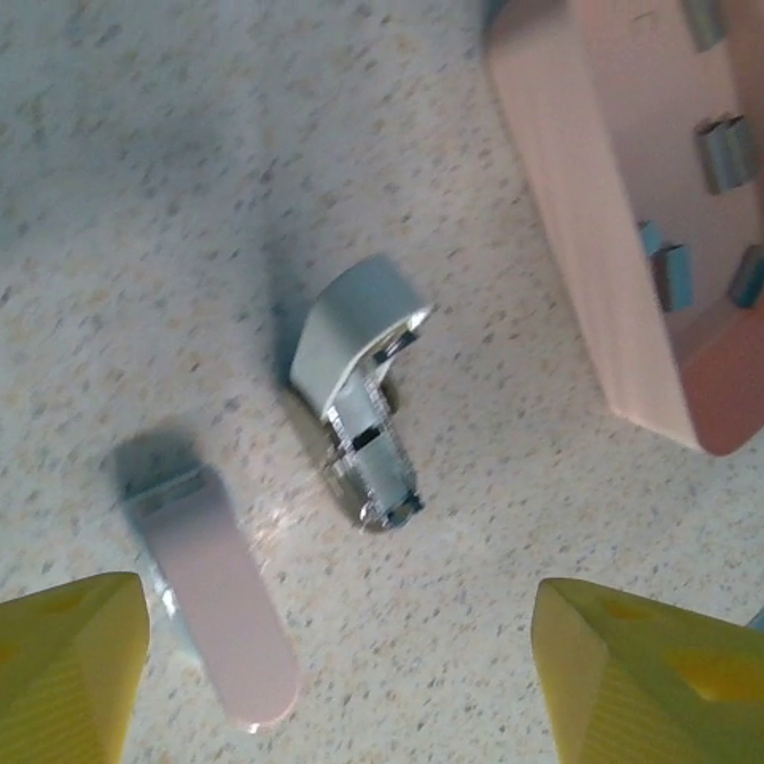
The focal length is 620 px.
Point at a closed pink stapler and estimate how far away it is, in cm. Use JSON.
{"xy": [218, 597], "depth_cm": 15.5}
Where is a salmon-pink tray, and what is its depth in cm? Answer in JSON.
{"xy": [584, 207], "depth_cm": 19.8}
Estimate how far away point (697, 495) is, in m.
0.294
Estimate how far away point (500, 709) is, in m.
0.259
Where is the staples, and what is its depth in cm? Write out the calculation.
Location: (728, 152)
Edges: (718, 119), (732, 188)
Apparent span = √((732 − 718)² + (188 − 119)²) = 70 px
Physical span ≈ 2.9 cm
Depth = focal length × physical span / apparent span = 620 × 2.9 / 70 = 25.7 cm
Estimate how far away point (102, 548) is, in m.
0.176
